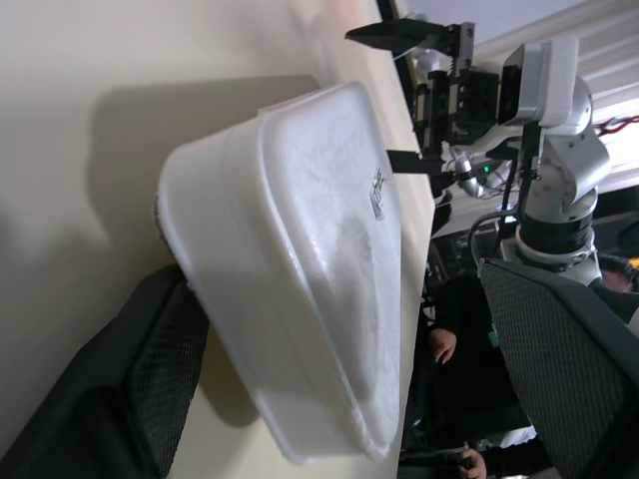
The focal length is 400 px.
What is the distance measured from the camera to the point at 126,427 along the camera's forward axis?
60 mm

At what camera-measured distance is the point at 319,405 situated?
8.2cm

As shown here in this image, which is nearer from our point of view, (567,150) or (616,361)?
(616,361)

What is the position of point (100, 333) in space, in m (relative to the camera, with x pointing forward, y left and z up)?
(0.064, 0.036, -0.015)

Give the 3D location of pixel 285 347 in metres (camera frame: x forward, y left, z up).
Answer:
(0.079, 0.007, -0.021)

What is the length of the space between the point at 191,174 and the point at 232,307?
0.027 metres

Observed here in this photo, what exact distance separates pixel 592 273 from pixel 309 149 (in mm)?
378

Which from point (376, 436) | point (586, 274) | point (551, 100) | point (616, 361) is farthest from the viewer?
point (586, 274)

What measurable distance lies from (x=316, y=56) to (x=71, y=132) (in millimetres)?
199

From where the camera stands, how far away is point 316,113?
101 mm

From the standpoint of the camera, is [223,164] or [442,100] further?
[442,100]

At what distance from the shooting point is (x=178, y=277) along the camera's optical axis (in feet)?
0.257

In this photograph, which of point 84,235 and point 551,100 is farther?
point 551,100

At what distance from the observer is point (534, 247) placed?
0.368 metres

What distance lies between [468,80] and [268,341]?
22.3 cm

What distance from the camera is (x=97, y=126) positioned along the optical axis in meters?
0.092

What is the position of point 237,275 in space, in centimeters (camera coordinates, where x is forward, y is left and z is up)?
(7.4, 1.5, -0.6)

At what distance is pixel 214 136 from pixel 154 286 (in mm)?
31

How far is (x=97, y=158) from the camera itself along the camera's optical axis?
3.58 inches

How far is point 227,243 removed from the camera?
0.234ft

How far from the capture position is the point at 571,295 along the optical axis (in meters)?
0.071

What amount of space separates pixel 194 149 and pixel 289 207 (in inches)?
0.87

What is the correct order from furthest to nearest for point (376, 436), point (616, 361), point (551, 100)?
point (551, 100)
point (376, 436)
point (616, 361)
